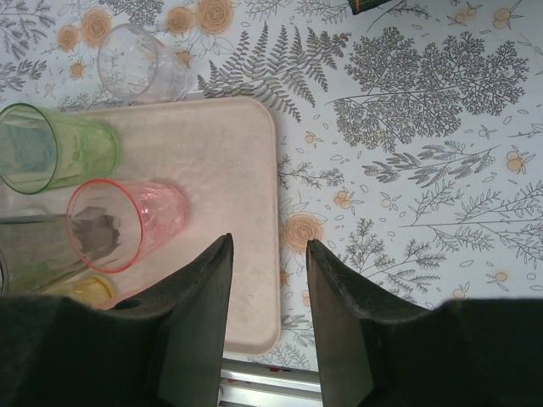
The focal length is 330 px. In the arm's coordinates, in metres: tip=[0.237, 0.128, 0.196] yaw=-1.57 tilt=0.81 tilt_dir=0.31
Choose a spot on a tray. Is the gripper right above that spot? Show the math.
Tray: pixel (209, 147)
Spot straight below the gripper: (330, 203)
Error right in the picture ~ -0.124 m
Error up in the picture ~ 0.055 m
Picture right, in the arm's axes = (cos(yaw), sin(yaw)) = (cos(-1.57), sin(-1.57)) = (0.001, -1.000)
Picture up, in the arm's axes = (-sin(yaw), cos(yaw)) = (1.000, 0.001)
Move = error right * picture right + error up * picture up = -0.124 * (0.001, -1.000) + 0.055 * (1.000, 0.001) = (0.055, 0.124) m
Goal = tip + move = (0.237, 0.128) + (0.055, 0.124) = (0.292, 0.252) m
Length of the move = sqrt(0.055**2 + 0.124**2) = 0.136 m
Lined up (within 0.02 m)? 0.136 >= 0.02, so no
